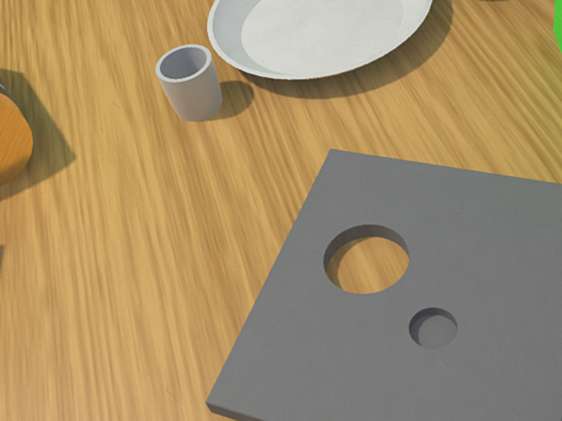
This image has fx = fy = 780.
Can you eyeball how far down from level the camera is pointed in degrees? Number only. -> 48
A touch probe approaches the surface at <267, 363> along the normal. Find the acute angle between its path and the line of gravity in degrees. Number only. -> 0
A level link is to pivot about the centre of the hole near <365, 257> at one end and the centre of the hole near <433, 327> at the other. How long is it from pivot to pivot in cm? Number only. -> 5
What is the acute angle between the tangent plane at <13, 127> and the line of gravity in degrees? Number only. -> 0
